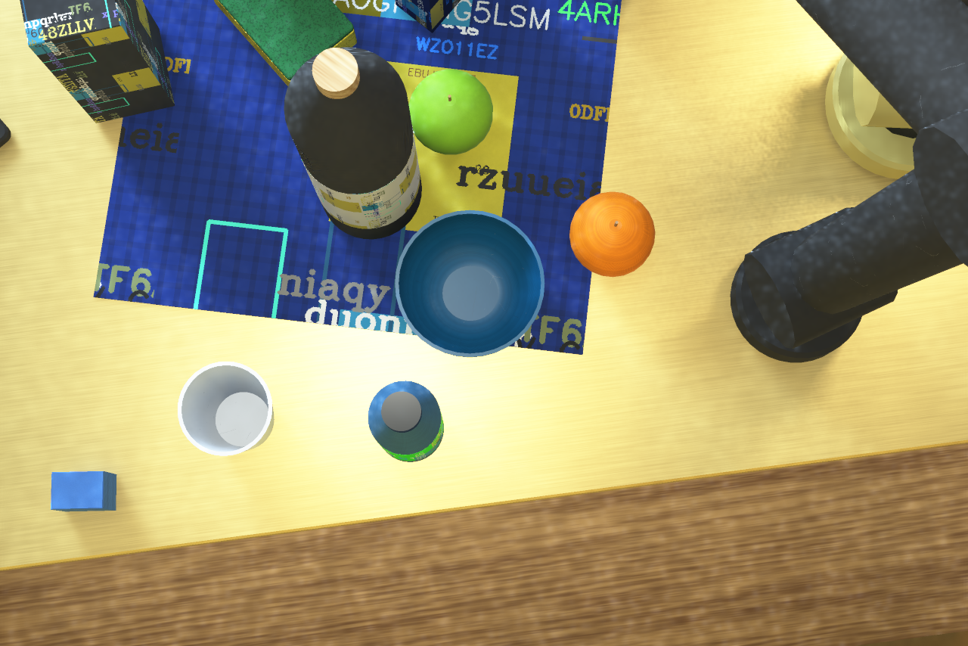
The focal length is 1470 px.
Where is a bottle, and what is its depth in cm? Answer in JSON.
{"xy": [406, 420], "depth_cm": 110.0}
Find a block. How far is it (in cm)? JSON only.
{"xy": [83, 491], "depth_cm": 118.6}
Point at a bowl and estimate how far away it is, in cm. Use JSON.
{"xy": [470, 284], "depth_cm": 125.2}
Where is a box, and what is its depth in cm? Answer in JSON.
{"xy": [101, 54], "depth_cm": 113.5}
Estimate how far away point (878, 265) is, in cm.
92.6
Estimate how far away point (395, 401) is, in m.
1.102
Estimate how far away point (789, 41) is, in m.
1.294
